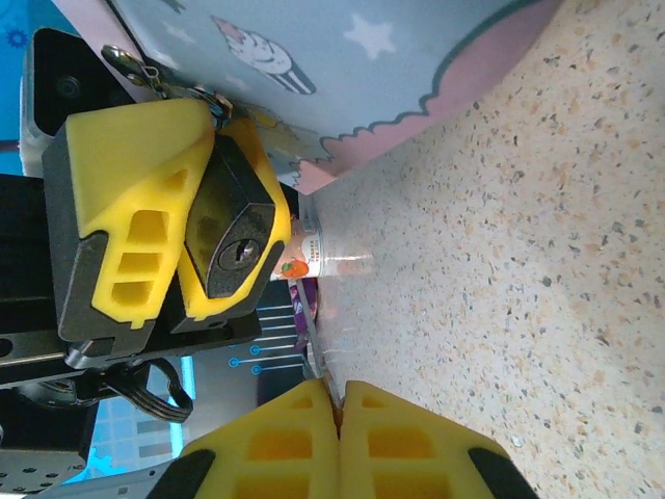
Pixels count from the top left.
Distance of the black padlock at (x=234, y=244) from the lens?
Relative to the camera, the black padlock at (x=234, y=244) sits at a depth of 97mm.
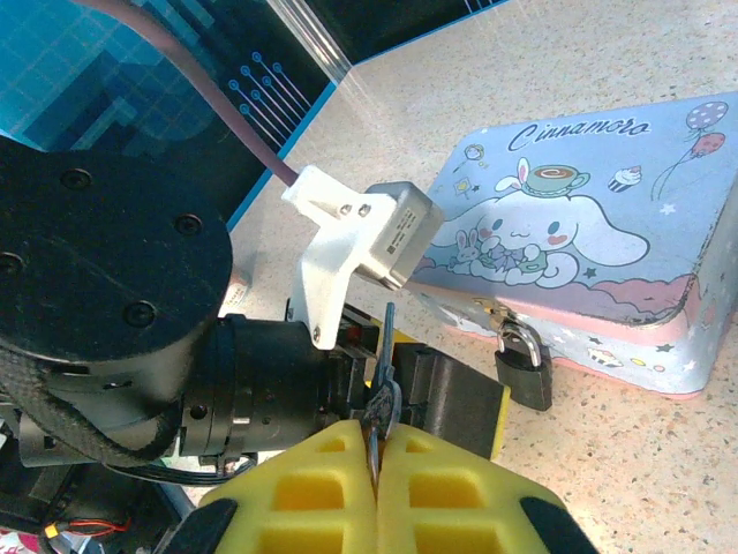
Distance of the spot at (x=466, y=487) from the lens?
Relative to the camera, the spot at (x=466, y=487) sits at a depth of 72mm.
